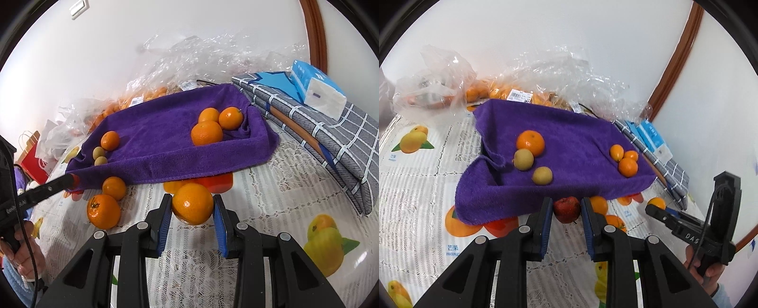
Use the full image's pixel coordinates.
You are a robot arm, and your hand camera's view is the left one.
- the orange at (x=192, y=204) width estimate: 1.3 in.
